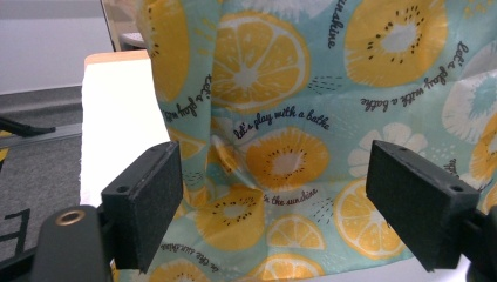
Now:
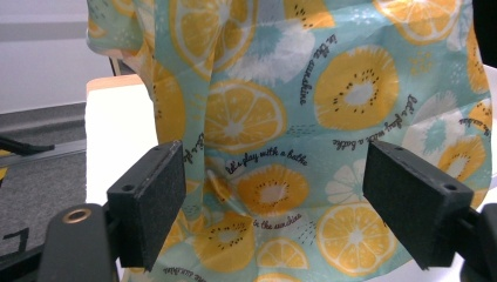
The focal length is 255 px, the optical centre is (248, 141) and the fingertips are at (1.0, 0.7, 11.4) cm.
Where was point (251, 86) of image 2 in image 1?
[270, 19]
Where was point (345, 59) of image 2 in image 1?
out of view
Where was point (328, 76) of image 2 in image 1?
[365, 12]
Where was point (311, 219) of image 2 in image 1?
[328, 195]
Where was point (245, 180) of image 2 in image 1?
[256, 146]
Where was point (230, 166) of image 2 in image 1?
[239, 129]
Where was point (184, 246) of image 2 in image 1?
[185, 221]
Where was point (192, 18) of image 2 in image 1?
out of view
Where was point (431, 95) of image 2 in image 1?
[486, 44]
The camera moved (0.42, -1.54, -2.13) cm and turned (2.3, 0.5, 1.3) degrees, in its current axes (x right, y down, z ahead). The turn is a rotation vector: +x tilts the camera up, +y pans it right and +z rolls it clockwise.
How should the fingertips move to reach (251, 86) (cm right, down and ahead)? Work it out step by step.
Match in image 1: (270, 19)
Lens distortion: small
Corrected for the turn = (270, 19) rotated by (-2.3, -0.5, -1.3) degrees = (265, 31)
Disparity in y = 31 − 86 = -55 px
Pixels from centre = 31 − 141 = -110 px
Depth = (focal length × move down − pixels from centre × move ahead) / disparity = (255 × (-1.54) − (-110) × (-2.13)) / (-55) = (-392.7 − 234.3) / (-55) = -627 / (-55) = 11.4 cm
Right of the camera = (x − centre x) × depth / focal length = (251 − 248) × 11.4 / 255 = 0.1 cm
Down from the camera = (y − centre y) × depth / focal length = (86 − 141) × 11.4 / 255 = -2.5 cm
Offset = (right, down, depth) − fingertips = (0.1, -2.5, 11.4) − (1.0, 0.7, 11.4) = (-0.9, -3.2, 0.0) cm
Between the fingers? no
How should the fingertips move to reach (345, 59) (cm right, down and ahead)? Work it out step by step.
Match in image 1: out of view, so can't triangulate
Depth ≈ 12.3 cm
Right of the camera = (x − centre x) × depth / focal length = (345 − 248) × 12.3 / 255 = 4.7 cm
Down from the camera = (y − centre y) × depth / focal length = (59 − 141) × 12.3 / 255 = -4.0 cm
Offset = (right, down, depth) − fingertips = (4.7, -4.0, 12.3) − (1.0, 0.7, 11.4) = (3.7, -4.7, 0.9) cm
Between the fingers? no
